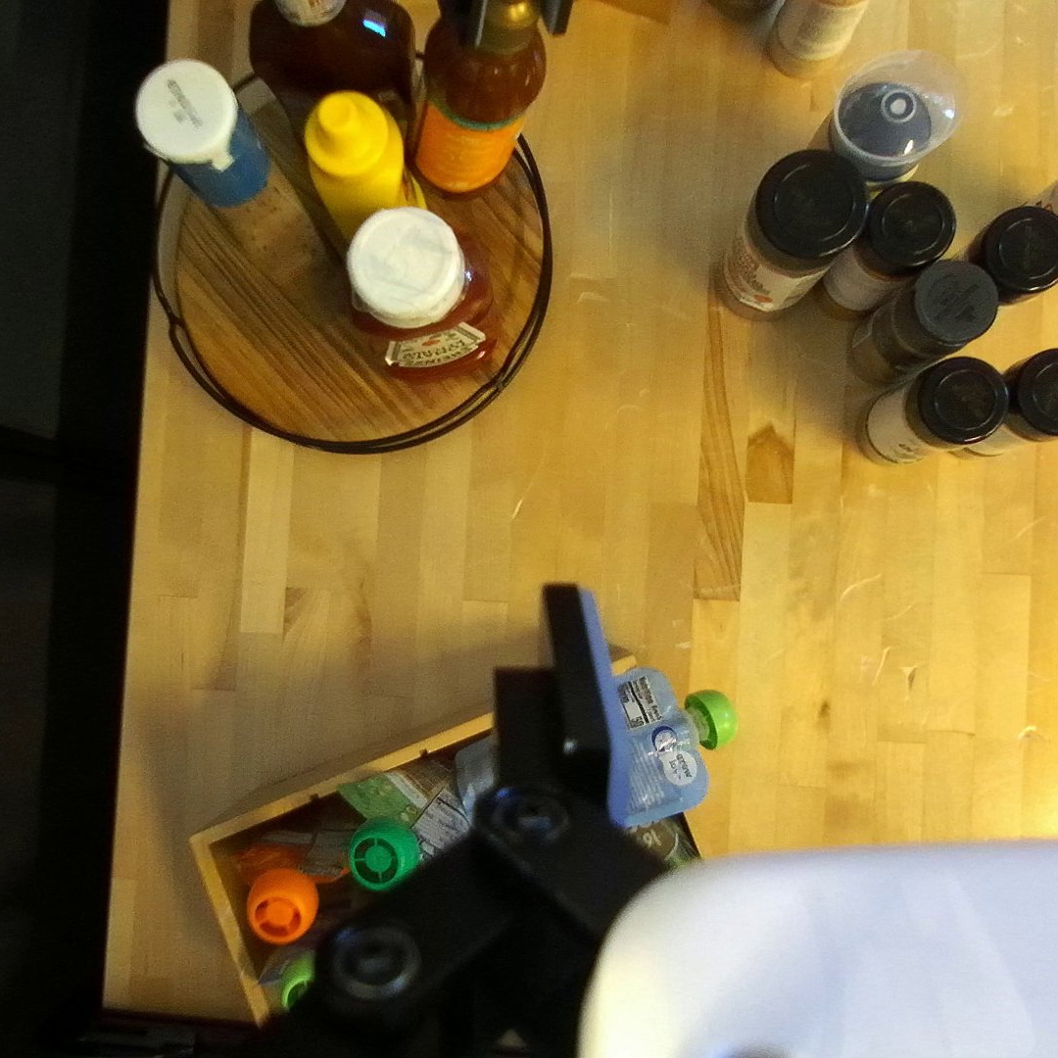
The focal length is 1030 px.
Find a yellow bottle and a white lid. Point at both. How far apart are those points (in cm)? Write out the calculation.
Yellow bottle: at (353, 133), depth ≈ 48.1 cm
White lid: at (405, 248), depth ≈ 47.5 cm
Offset in the image plane ≈ 6.0 cm
Depth offset = 48.1 − 47.5 = 0.6 cm
Straight-line distance = √(offset in the image plane² + depth offset²) = √(6.0² + 0.6²) = 6.0 cm
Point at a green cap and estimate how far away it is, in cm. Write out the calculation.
Location: (385, 850)
Edge pixels: (356, 879), (408, 827)
Apparent span = √((408 − 356)² + (879 − 827)²) = 74 px
True span ≈ 3.3 cm
Distance from the camera = focal length × true span ÷ apparent span = 1030 × 3.3 ÷ 74 = 45.9 cm
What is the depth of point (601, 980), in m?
0.08
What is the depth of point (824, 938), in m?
0.07
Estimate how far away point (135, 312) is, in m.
0.94
